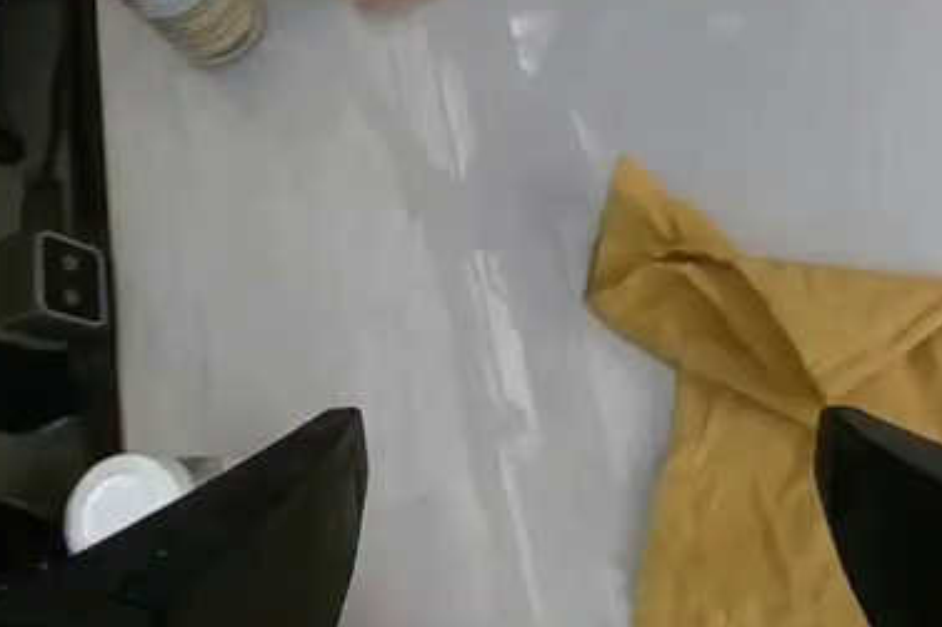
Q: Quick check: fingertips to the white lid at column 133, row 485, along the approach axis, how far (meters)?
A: 0.157
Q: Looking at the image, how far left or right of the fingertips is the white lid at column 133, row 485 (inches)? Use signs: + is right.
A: -6.0
